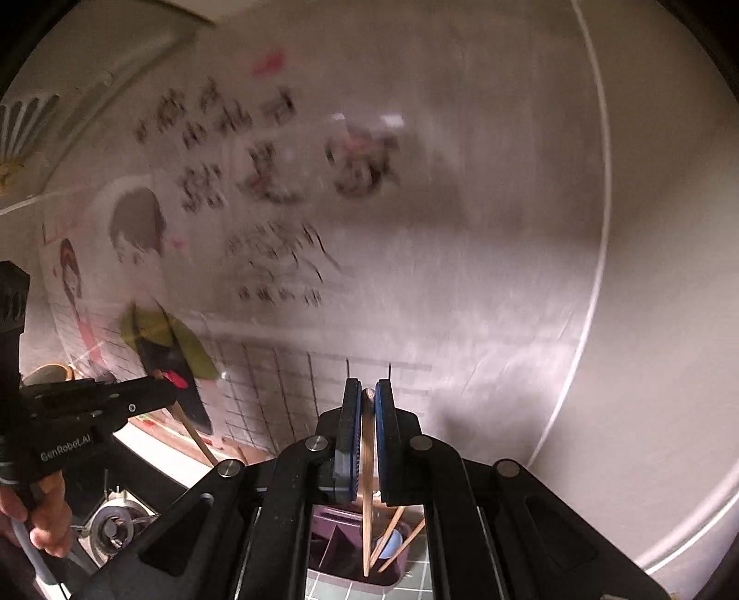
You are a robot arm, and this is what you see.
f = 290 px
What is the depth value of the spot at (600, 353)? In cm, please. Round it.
Its depth is about 18 cm.
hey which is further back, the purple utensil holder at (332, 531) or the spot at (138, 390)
The purple utensil holder at (332, 531) is deeper.
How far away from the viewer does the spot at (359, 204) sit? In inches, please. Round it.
About 8 in.
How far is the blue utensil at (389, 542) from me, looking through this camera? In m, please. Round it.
Roughly 0.25 m.
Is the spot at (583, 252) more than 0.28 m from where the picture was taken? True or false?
false
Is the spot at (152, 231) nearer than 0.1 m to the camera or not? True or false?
false
